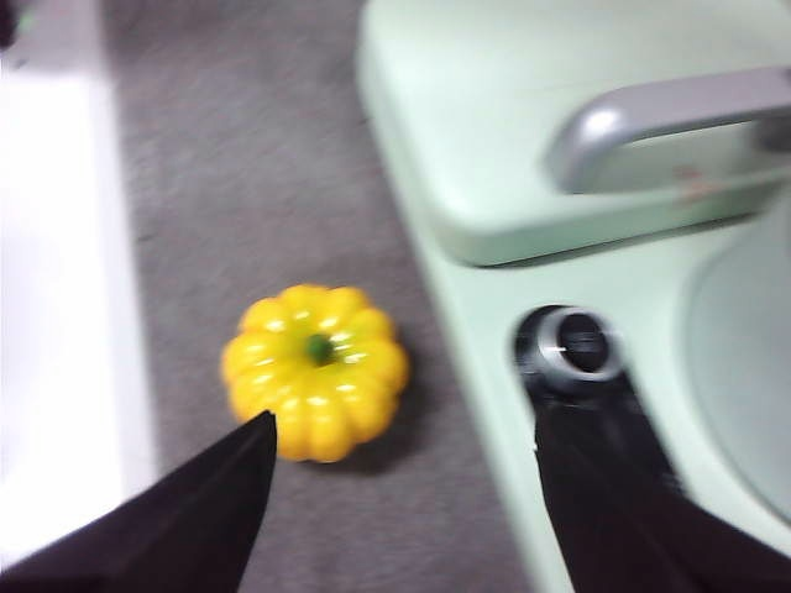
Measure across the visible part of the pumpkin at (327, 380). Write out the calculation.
Real size ~ 8.2 cm
Opposite edges: (249, 307), (382, 432)
Apparent size = sqrt((382 - 249)**2 + (432 - 307)**2) = 183 px
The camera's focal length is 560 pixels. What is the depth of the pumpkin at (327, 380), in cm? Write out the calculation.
Distance = focal length * real size / apparent size = 560 * 8.2 / 183 = 25.1 cm
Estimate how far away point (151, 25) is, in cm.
38.7
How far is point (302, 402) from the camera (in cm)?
23.0
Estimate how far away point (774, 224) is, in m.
0.21
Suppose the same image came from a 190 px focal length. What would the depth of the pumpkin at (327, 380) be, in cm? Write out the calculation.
Distance = focal length * real size / apparent size = 190 * 8.2 / 183 = 8.5 cm
